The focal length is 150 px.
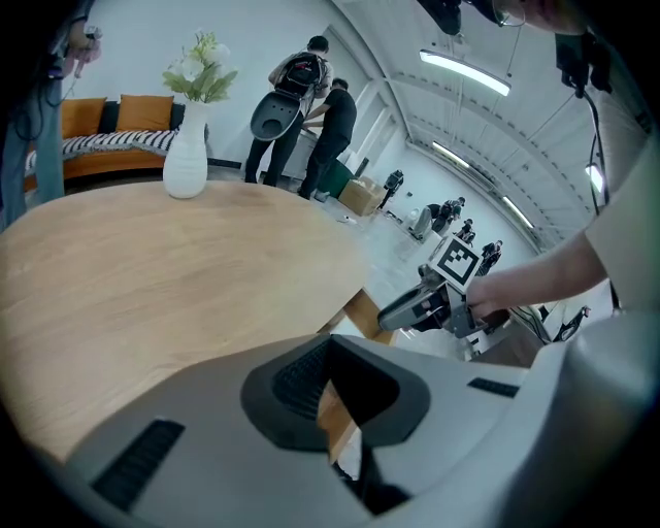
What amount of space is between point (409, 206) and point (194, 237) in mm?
5695

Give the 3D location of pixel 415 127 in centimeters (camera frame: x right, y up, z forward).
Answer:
(238.3, 371.3, 317.3)

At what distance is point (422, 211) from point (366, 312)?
4926mm

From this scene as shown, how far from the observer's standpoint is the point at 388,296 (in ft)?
4.05

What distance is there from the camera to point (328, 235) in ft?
1.52

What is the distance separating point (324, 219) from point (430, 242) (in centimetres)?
182.7

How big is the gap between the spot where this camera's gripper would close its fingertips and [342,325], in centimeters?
29.5

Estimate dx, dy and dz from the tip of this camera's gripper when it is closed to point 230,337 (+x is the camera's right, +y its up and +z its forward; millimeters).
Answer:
(-119, -33, 41)

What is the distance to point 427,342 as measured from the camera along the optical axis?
1.12m

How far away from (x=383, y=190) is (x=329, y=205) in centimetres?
140.4

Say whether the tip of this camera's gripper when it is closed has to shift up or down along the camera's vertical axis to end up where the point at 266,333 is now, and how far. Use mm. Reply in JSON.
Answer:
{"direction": "down", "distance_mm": 36}

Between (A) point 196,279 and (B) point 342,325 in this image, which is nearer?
(A) point 196,279

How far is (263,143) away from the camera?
1.18 m

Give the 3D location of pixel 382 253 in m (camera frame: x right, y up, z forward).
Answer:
(0.671, 0.110, 1.892)

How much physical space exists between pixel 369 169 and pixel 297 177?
122.69 inches

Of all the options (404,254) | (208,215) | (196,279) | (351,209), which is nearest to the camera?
(196,279)

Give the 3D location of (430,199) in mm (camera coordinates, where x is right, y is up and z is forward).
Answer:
(3279, 2010, 4308)

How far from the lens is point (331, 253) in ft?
1.29

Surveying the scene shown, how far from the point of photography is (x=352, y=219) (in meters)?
2.27

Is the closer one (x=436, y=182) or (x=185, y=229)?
(x=185, y=229)

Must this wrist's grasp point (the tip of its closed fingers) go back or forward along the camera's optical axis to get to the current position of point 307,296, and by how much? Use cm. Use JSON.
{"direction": "forward", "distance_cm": 14.4}

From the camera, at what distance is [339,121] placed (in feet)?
4.24

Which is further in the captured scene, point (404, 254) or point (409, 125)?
point (409, 125)

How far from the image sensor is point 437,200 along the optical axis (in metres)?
4.19

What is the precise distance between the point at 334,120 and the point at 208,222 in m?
1.76

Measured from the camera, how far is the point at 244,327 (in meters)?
0.17

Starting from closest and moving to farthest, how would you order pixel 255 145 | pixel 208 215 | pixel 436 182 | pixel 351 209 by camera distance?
pixel 208 215 < pixel 255 145 < pixel 351 209 < pixel 436 182
